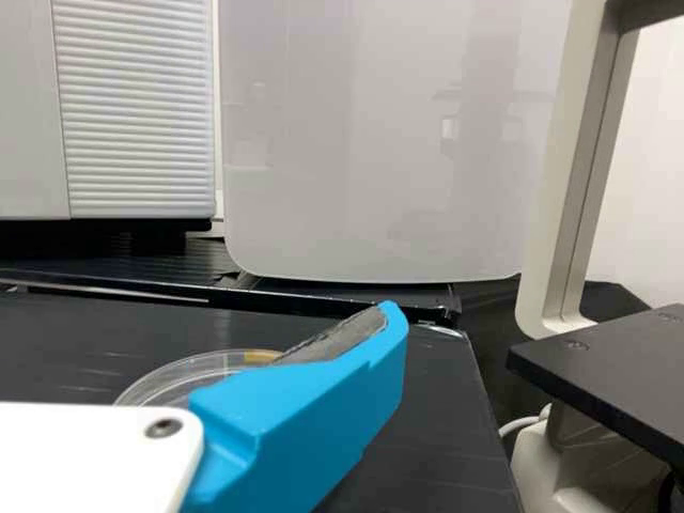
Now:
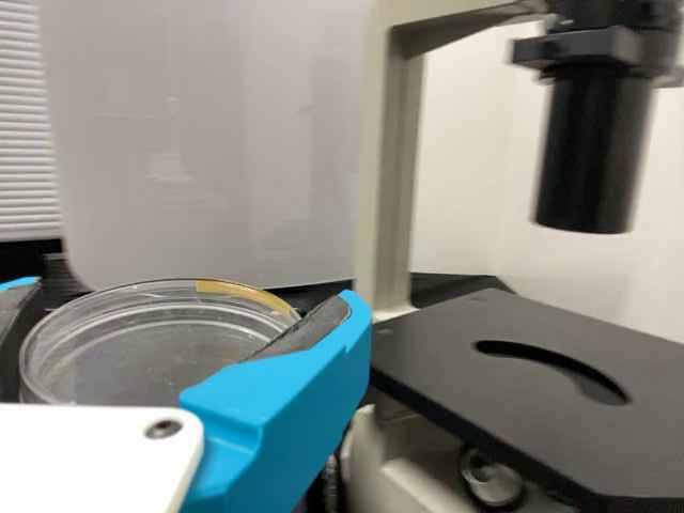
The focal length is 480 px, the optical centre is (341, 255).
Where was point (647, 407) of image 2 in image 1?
out of view
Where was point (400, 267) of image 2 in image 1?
[575, 275]
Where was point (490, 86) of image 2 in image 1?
[632, 73]
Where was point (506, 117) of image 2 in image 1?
[647, 108]
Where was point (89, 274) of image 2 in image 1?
[240, 254]
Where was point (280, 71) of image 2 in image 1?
[451, 49]
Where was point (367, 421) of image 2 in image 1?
[538, 442]
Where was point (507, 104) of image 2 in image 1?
[650, 94]
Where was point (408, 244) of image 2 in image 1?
[589, 247]
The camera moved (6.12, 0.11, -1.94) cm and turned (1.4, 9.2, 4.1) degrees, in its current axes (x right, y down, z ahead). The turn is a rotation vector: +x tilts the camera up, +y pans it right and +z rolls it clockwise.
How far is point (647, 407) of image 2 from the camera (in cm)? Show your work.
Match in image 1: out of view, so can't triangulate
Depth by eye ≈ 22.3 cm
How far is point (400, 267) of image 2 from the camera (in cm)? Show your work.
Match in image 1: (575, 275)
Lens distortion: small
Without the rotation = (575, 275) rotated by (-1.4, -9.2, -4.1) degrees = (487, 272)
Disparity in x = 487 − 400 = 87 px
Pixels from centre = 487 − 341 = 146 px
Depth = (focal length × move right − pixels from centre × move ahead) ÷ disparity = (480 × 6.12 − 146 × (-1.94)) ÷ 87 = (2937.6 − (-283.24)) ÷ 87 = 3220.84 ÷ 87 = 37.0 cm
